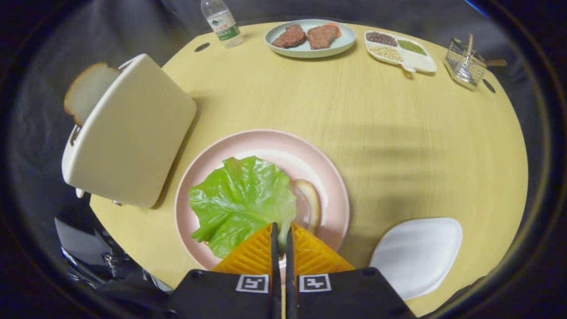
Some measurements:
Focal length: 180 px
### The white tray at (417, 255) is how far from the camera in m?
0.140

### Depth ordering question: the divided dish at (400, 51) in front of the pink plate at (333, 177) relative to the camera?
no

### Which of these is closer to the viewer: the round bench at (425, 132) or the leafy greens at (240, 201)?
leafy greens

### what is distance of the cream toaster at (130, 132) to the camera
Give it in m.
0.173

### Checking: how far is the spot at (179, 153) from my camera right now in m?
0.270

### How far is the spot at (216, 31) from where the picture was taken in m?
0.324

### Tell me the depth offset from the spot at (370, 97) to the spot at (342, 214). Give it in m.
-0.071

